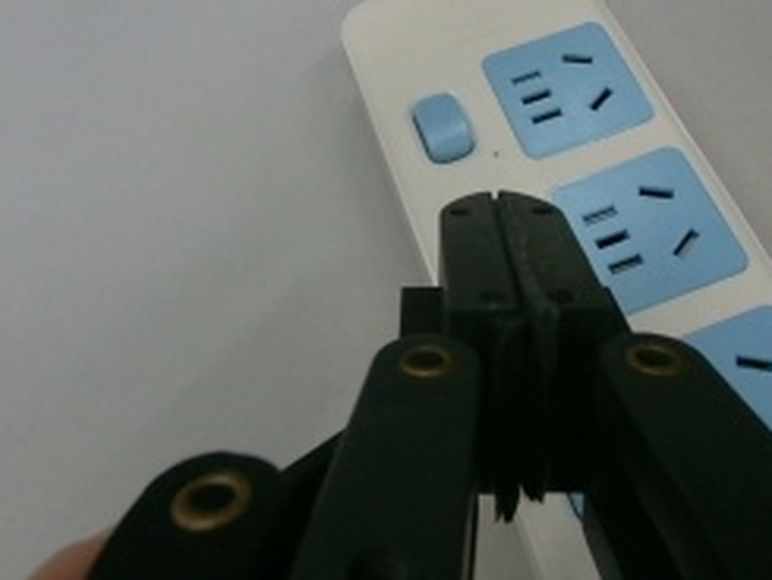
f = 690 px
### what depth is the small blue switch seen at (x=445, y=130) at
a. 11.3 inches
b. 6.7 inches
b

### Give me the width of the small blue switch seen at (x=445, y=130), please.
0.5 inches

